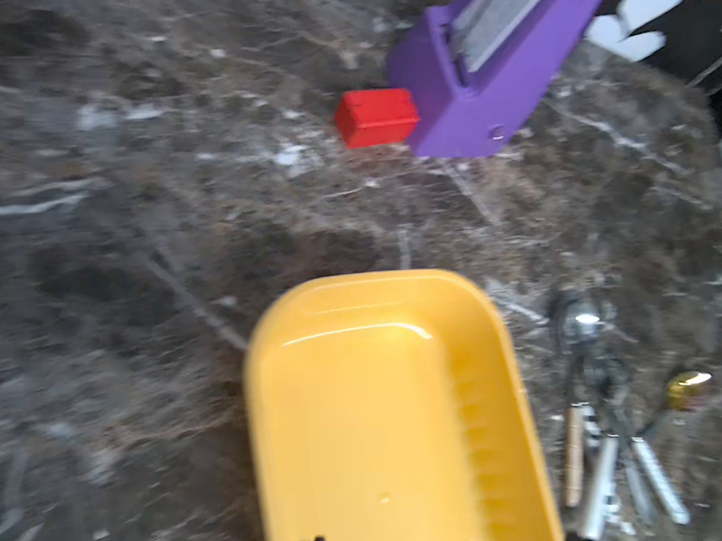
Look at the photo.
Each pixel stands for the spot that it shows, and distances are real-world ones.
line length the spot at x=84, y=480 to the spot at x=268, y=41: 30 cm.
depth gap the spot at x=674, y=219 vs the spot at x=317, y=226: 20 cm.
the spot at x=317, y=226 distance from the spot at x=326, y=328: 7 cm.
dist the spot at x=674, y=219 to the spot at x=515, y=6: 39 cm.
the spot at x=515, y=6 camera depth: 30 cm.
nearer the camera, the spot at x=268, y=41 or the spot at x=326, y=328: The spot at x=326, y=328.
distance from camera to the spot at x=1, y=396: 24 cm.
